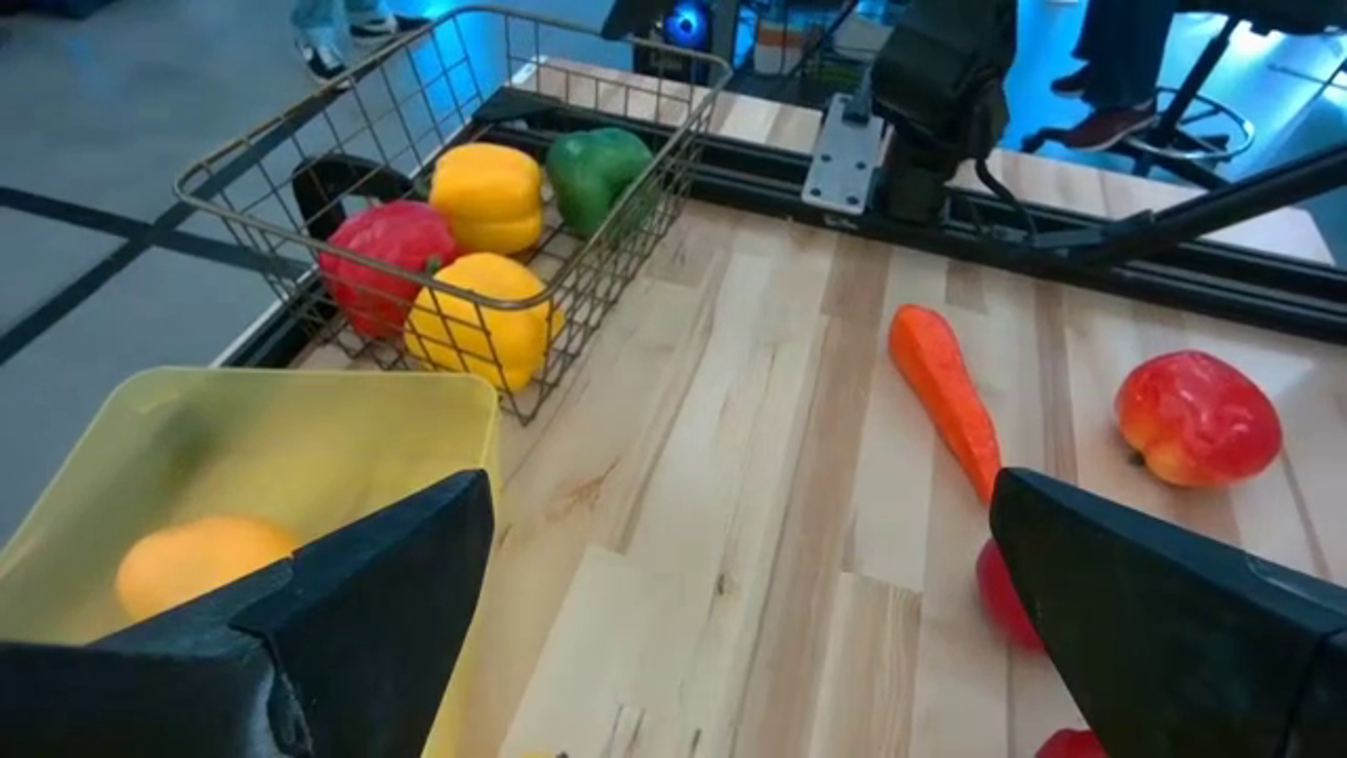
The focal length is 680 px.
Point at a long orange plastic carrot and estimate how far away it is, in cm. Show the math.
Pixel: (922, 350)
Edge pixels: (929, 414), (973, 386)
Apparent size = sqrt((973 - 929)^2 + (414 - 386)^2) = 52 px
Actual size: about 3.1 cm
Distance from the camera = focal length * actual size / apparent size = 680 * 3.1 / 52 = 40.5 cm
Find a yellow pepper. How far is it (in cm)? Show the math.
Pixel: (489, 175)
Edge pixels: (430, 197), (539, 197)
Apparent size = 539 - 430 = 109 px
Actual size: about 7.3 cm
Distance from the camera = focal length * actual size / apparent size = 680 * 7.3 / 109 = 45.5 cm
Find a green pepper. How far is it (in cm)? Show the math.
Pixel: (600, 158)
Edge pixels: (559, 207), (620, 129)
Apparent size = sqrt((620 - 559)^2 + (207 - 129)^2) = 99 px
Actual size: about 7.2 cm
Distance from the camera = focal length * actual size / apparent size = 680 * 7.2 / 99 = 49.5 cm
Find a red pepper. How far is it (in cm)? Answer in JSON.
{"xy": [400, 234], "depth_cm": 41.3}
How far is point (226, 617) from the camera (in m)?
0.062
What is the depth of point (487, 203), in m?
0.459
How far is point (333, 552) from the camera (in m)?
0.076
